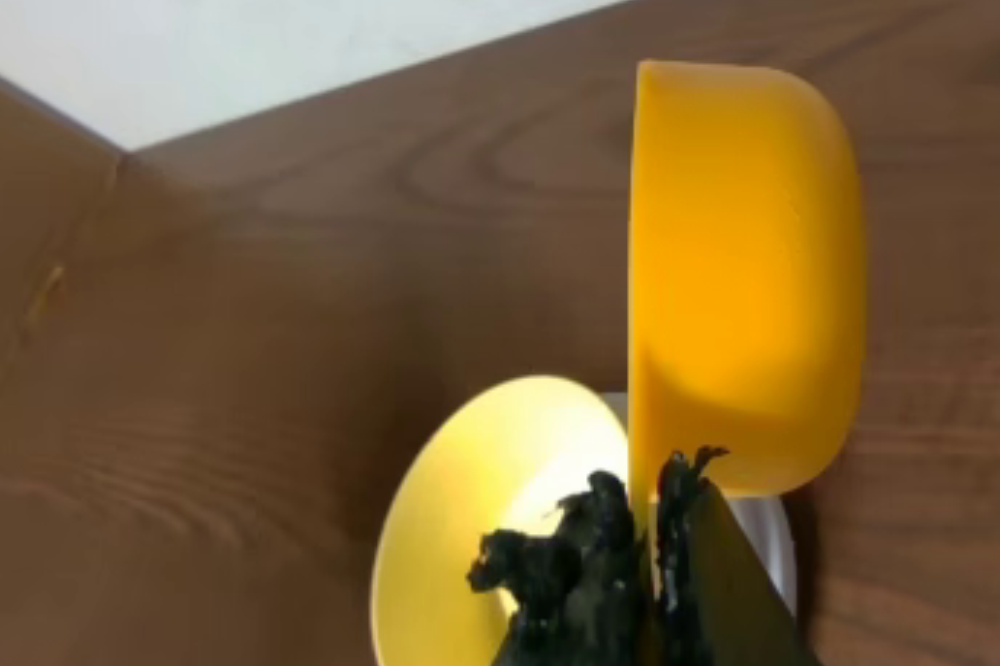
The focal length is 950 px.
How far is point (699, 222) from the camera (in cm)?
11.2
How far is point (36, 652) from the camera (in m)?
0.626
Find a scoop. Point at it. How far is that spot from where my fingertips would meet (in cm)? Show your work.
Where the fingertips would meet: at (616, 573), depth: about 9.5 cm
Scoop: at (748, 237), depth: about 11.2 cm
Forward = object depth - fingertip depth = 11.2 - 9.5 = 1.7 cm
Right of the fingertips: about 1.6 cm
Down from the fingertips: about -3.4 cm
Distance = sqrt(forward^2 + right^2 + down^2) = sqrt(1.7^2 + 1.6^2 + (-3.4)^2) = 4.1 cm
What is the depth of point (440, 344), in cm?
52.8
